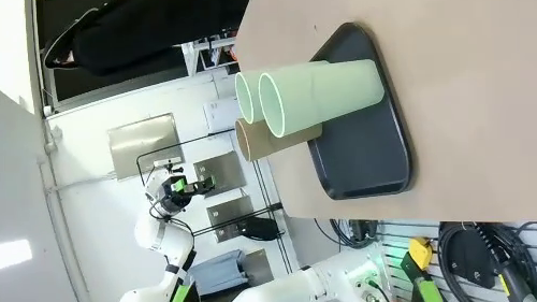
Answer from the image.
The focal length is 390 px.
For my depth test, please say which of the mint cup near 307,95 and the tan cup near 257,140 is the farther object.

tan cup

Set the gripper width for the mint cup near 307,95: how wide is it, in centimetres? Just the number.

7.9

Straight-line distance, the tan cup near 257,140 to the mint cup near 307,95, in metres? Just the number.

0.247

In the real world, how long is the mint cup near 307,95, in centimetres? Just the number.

16.9

